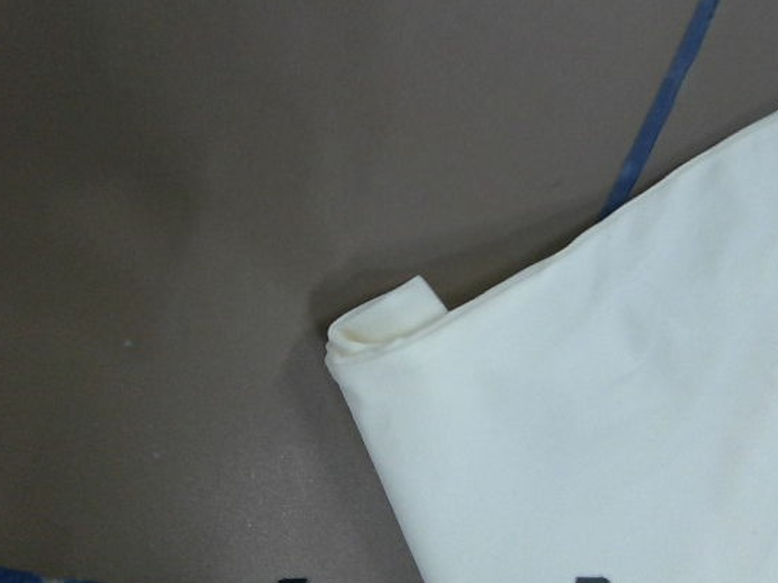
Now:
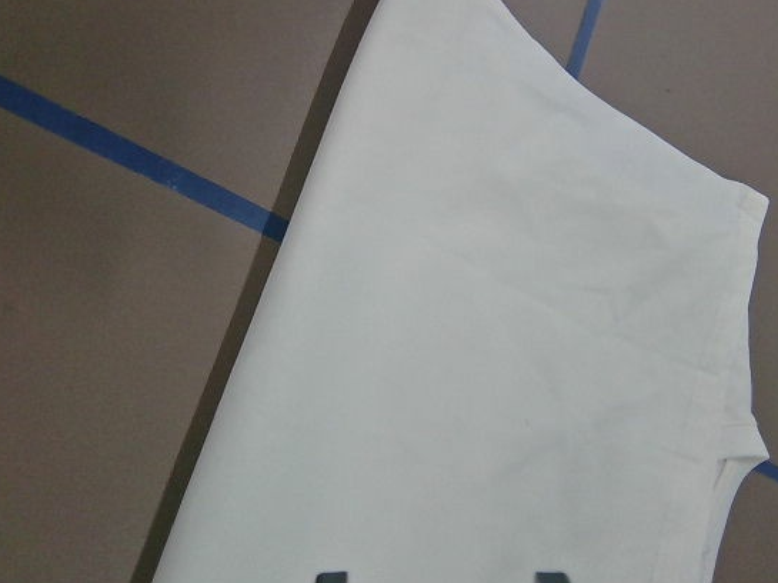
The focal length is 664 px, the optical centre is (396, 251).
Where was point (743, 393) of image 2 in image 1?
out of view
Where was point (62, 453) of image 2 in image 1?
out of view
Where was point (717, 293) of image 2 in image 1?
out of view
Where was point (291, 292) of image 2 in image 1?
out of view
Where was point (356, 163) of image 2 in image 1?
out of view
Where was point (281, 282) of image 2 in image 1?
out of view
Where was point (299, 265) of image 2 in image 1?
out of view
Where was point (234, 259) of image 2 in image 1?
out of view
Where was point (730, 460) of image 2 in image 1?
out of view
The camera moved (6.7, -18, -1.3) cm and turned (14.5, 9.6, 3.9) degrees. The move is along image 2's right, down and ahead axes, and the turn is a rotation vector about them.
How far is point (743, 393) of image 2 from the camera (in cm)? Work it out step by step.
In image 1: out of view, so can't triangulate
Depth: about 40.3 cm
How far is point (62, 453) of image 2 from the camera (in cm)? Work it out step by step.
In image 1: out of view, so can't triangulate
Depth: about 23.0 cm
